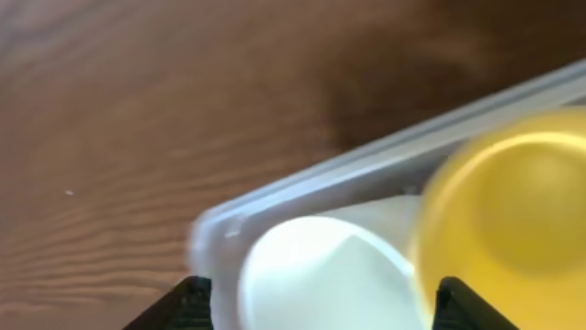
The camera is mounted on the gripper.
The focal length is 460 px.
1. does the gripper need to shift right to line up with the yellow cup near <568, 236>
Yes.
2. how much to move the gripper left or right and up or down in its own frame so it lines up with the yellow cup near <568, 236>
Move 3.9 in right and 1.6 in down.
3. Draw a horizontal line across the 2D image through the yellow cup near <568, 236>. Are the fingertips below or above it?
In the 2D image, the fingertips are below the yellow cup near <568, 236>.
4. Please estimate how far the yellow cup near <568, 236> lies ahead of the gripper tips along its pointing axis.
I'd say 2.9 in.
